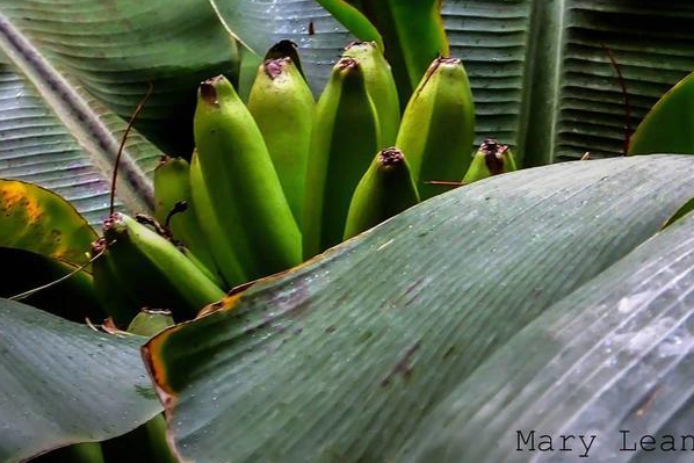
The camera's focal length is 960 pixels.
Are the camera and the green banana seen at (x=243, y=182) separated by more than 36cm? Yes or no?
yes
Looking at this photo, what's the depth of the bunch of green bananas seen at (x=289, y=175) in centimetres?
67.6cm
How far do you reckon the bunch of green bananas seen at (x=289, y=175) is from the green banana seen at (x=243, y=182) in centimetres?
6.9cm
